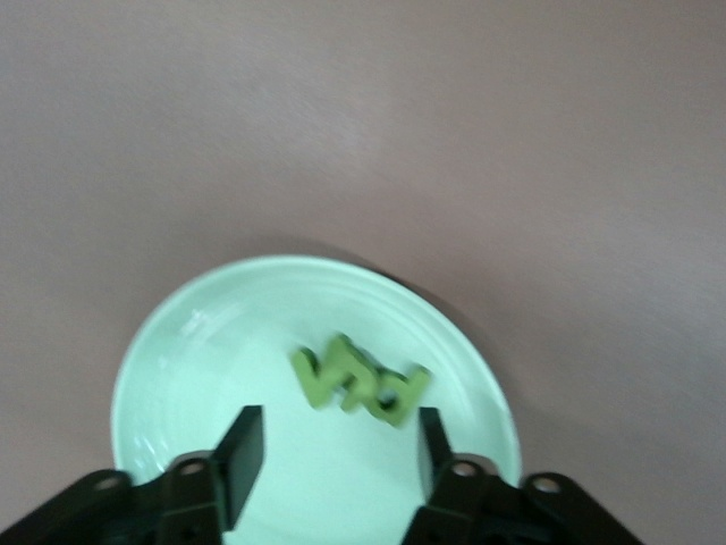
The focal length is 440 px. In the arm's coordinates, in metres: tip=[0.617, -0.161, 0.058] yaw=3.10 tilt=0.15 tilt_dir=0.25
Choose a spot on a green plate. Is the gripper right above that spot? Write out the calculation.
Green plate: at (338, 483)
Spot straight below the gripper: (357, 398)
Offset right in the picture ≈ -0.016 m
Offset up in the picture ≈ -0.056 m
Picture right, in the arm's axes = (cos(yaw), sin(yaw)) = (cos(3.10), sin(3.10)) = (-0.999, 0.042)
Picture up, in the arm's axes = (-sin(yaw), cos(yaw)) = (-0.042, -0.999)
Move = offset right · picture right + offset up · picture up = -0.016 · (-0.999, 0.042) + (-0.056) · (-0.042, -0.999) = (0.018, 0.055) m
New position = tip + move = (0.617, -0.161) + (0.018, 0.055) = (0.635, -0.106) m
Length of the move = √(0.018² + 0.055²) = 0.058 m
Lined up (within 0.02 m)? 0.058 ≥ 0.02, so no
